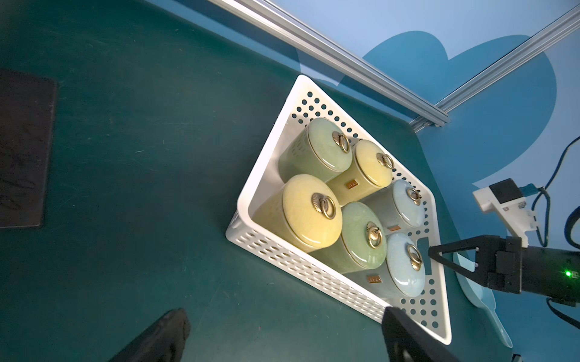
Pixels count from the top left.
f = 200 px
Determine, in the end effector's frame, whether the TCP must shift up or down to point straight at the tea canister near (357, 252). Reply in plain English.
In gripper coordinates, pointing straight at the tea canister near (357, 252) requires the gripper to move down.
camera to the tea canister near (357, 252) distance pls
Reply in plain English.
About 229 millimetres from the camera.
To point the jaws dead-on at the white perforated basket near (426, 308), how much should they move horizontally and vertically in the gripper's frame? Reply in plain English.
It's 206 millimetres to the right and 183 millimetres down.
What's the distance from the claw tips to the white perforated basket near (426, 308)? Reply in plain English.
Distance is 307 millimetres.
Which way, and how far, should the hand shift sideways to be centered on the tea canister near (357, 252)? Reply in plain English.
I'd say 80 millimetres to the right.
